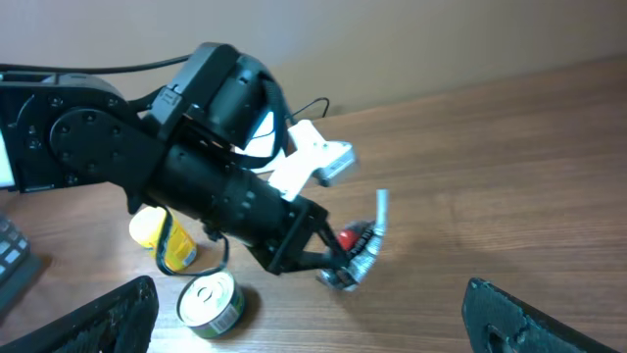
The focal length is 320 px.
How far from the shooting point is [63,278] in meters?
0.528

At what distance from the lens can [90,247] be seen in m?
0.578

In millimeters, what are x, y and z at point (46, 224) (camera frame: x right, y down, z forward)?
(-587, 108, 699)

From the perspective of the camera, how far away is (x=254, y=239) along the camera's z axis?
10.24 inches

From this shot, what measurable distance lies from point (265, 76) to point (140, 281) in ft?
0.583

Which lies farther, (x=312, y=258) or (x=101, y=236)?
(x=101, y=236)

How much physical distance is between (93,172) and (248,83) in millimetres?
112

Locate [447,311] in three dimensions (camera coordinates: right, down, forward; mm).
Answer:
(136, 135, 313)

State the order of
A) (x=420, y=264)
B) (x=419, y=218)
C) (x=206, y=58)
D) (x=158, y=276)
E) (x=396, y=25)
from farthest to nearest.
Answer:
(x=396, y=25), (x=158, y=276), (x=419, y=218), (x=420, y=264), (x=206, y=58)

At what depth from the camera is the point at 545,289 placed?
0.302 metres

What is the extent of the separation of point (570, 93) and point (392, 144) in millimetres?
305

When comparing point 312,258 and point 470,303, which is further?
point 312,258

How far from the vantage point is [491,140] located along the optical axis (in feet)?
1.614

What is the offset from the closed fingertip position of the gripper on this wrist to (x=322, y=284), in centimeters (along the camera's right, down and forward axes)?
(1.5, 9.5, 28.3)

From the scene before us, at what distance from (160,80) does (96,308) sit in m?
0.742

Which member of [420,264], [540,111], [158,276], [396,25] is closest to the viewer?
[420,264]

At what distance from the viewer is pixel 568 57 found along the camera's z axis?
589 mm

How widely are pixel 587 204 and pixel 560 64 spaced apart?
0.376 m

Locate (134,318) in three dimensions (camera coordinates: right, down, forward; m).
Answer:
(-0.046, 0.038, 0.083)

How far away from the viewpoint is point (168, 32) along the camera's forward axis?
2.092 feet

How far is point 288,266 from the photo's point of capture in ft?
0.840

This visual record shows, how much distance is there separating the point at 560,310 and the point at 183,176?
344mm

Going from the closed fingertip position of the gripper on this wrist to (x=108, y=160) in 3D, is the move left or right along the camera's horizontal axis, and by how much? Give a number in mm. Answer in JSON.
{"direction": "left", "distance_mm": 118}

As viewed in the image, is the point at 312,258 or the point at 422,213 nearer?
the point at 312,258

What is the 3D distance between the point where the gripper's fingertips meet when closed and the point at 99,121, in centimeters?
15.6

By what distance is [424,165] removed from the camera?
0.491 metres

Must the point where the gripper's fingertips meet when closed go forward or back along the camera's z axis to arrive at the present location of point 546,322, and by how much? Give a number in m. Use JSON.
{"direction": "back", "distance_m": 0.029}
